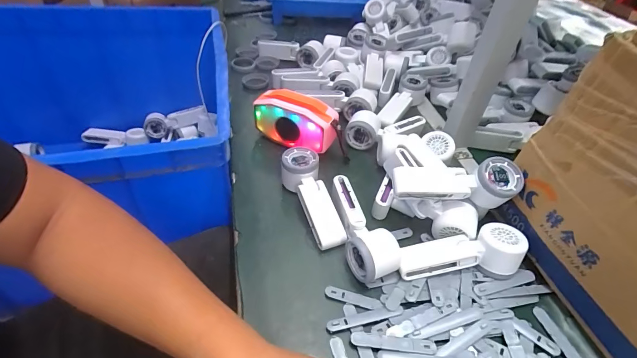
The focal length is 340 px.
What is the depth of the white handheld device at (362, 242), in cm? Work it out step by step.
Edge pixels: (334, 176), (384, 276)
True size ~ 15.6 cm
Size in pixels = sqrt((384 - 334)**2 + (276 - 176)**2) = 112 px
Distance from the camera = focal length * true size / size in pixels = 340 * 15.6 / 112 = 47.4 cm
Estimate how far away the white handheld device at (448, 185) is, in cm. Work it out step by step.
Edge pixels: (393, 193), (524, 179)
True size ~ 18.0 cm
Size in pixels = sqrt((524 - 393)**2 + (193 - 179)**2) = 132 px
Distance from the camera = focal length * true size / size in pixels = 340 * 18.0 / 132 = 46.4 cm
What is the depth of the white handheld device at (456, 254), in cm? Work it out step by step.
Edge pixels: (401, 251), (528, 249)
True size ~ 16.8 cm
Size in pixels = sqrt((528 - 401)**2 + (251 - 249)**2) = 127 px
Distance from the camera = focal length * true size / size in pixels = 340 * 16.8 / 127 = 45.0 cm
